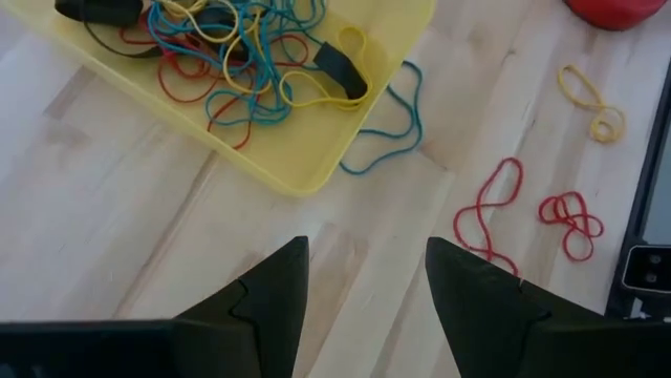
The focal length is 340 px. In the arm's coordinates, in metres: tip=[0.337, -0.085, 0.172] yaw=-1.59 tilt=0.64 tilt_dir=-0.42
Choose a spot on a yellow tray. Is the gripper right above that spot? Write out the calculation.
Yellow tray: at (291, 153)
Where the gripper would land: (293, 265)
Error right in the picture ≈ -0.005 m
Error up in the picture ≈ 0.088 m
Picture right, in the arm's axes = (cos(yaw), sin(yaw)) = (cos(-1.59), sin(-1.59)) = (-0.019, -1.000)
Picture up, in the arm's axes = (-sin(yaw), cos(yaw)) = (1.000, -0.019)
Move = error right × picture right + error up × picture up = -0.005 × (-0.019, -1.000) + 0.088 × (1.000, -0.019) = (0.088, 0.003) m
Target = tip + move = (0.337, -0.085) + (0.088, 0.003) = (0.425, -0.082) m
Length of the move = √(0.088² + 0.003²) = 0.088 m
Lined up (within 0.02 m)? 0.088 ≥ 0.02, so no
